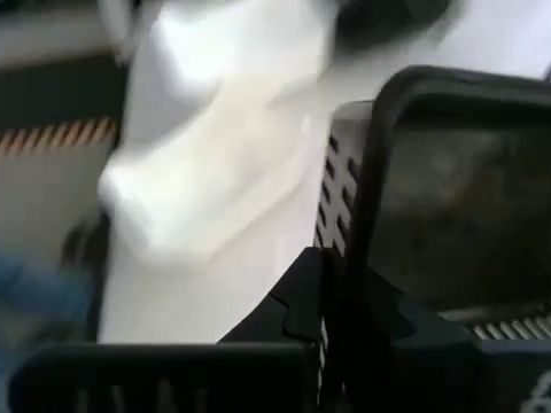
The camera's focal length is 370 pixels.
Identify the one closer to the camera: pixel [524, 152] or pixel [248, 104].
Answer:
pixel [524, 152]
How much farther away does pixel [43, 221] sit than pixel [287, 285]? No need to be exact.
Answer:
~1.35 m
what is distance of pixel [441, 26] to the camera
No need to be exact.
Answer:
~0.51 m
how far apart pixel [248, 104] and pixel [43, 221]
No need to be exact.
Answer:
~1.26 m
